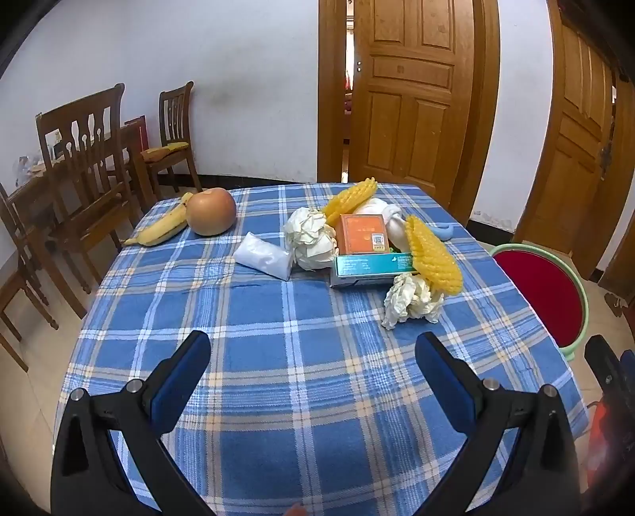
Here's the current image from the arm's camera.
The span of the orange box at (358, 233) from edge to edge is 5.0 centimetres.
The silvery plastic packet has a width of 3.2 centimetres.
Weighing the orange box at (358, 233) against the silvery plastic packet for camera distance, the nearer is the orange box.
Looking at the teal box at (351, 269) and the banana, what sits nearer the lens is the teal box.
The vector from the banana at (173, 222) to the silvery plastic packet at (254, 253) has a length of 15.8 centimetres.
